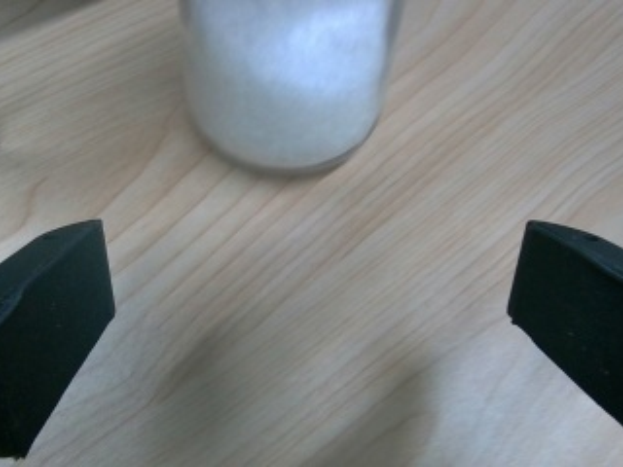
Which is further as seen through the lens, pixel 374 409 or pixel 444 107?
pixel 444 107

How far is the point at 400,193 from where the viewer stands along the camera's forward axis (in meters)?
0.15

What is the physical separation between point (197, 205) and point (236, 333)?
4.6 centimetres

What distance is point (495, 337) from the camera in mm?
130

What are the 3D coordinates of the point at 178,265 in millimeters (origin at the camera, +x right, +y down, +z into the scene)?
(-42, 10, 130)

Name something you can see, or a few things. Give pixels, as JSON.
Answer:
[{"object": "white jar", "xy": [287, 80]}]

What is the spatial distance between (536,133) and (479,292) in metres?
0.07

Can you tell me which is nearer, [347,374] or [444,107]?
[347,374]

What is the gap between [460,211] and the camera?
0.491 ft

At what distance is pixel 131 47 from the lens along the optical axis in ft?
0.57

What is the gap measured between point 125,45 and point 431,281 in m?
0.16

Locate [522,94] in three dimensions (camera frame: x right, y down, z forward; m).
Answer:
(0.086, -0.057, 0.180)

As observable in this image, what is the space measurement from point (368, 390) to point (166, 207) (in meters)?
0.09

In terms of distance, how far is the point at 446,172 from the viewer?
0.16m

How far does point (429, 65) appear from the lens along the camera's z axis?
184 millimetres

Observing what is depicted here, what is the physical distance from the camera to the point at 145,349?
0.12m

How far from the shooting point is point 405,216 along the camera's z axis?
147 mm
